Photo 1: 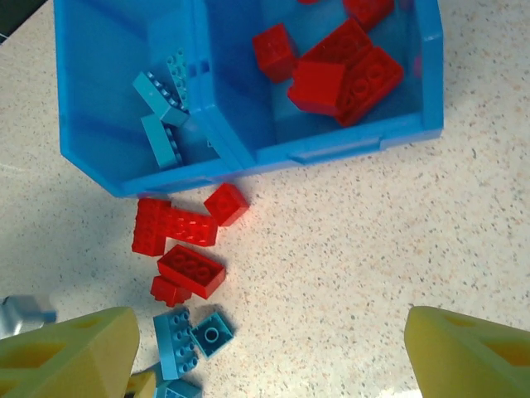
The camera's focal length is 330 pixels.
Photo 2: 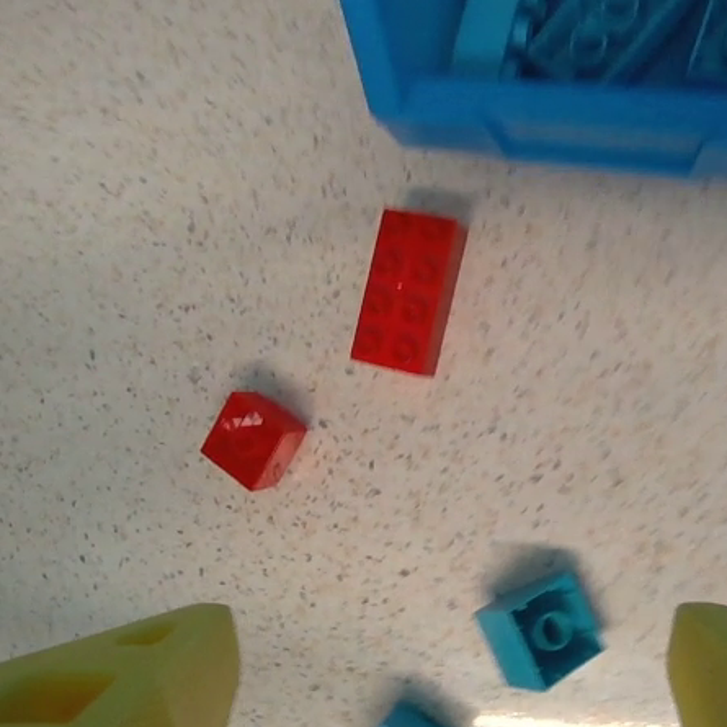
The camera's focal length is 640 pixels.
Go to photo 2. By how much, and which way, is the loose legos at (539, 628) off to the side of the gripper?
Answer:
Something like 1.3 in right.
